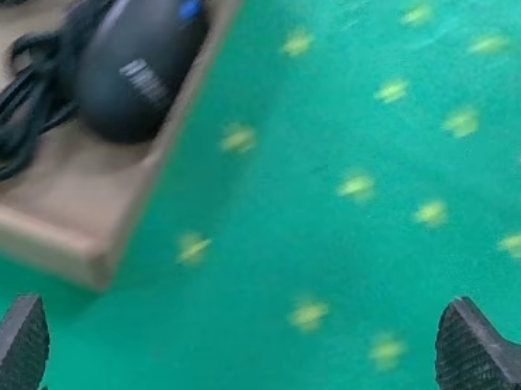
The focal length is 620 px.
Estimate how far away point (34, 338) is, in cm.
14.6
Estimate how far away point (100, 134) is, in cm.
30.4
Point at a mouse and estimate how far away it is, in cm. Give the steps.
Location: (144, 45)
Endpoints: (100, 25), (189, 70)
Span in the image = √((189 − 100)² + (70 − 25)²) = 100 px
Actual span ≈ 4.7 cm
Distance from the camera = focal length × actual span ÷ span in the image = 620 × 4.7 ÷ 100 = 29.1 cm
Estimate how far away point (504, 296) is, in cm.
32.2
